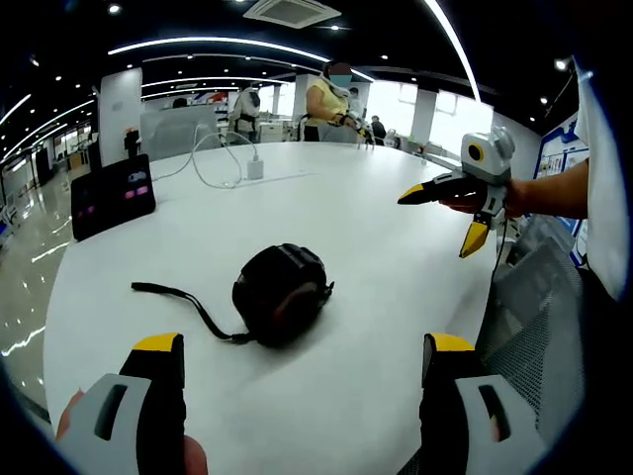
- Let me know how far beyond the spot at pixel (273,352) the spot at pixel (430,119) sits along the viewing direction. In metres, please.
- 3.971 metres.
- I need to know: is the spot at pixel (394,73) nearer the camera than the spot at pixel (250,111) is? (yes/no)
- No.
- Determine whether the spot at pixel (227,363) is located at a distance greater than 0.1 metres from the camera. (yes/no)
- Yes.
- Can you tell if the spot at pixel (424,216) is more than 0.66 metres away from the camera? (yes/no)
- No.
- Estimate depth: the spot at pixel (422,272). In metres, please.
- 0.305 metres.
